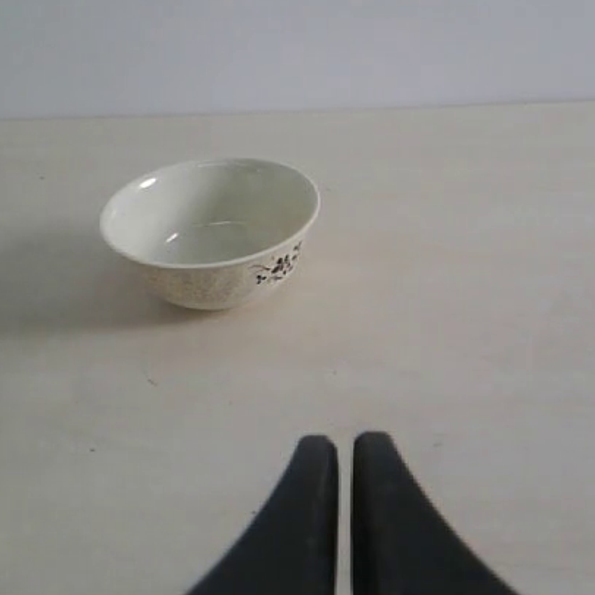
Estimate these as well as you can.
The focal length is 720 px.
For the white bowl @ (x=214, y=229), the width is 4.3 inches.
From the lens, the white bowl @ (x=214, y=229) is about 18.7 inches away.
